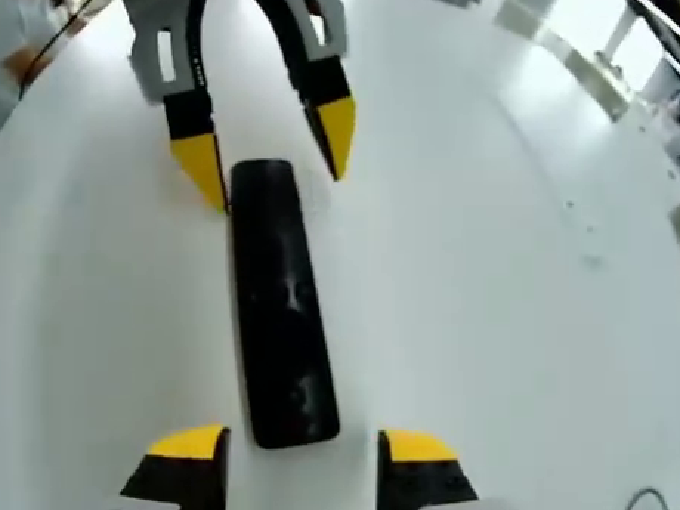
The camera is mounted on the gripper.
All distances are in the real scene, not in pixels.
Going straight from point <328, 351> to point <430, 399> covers 60 mm.
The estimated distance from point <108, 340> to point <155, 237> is 63 mm.
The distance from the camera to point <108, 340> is 119 mm.
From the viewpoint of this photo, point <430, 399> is 144 mm away.
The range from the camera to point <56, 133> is 170 mm.
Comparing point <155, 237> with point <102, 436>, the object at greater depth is point <155, 237>.
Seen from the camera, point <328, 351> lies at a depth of 145 mm.
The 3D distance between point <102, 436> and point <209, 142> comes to 152 mm.
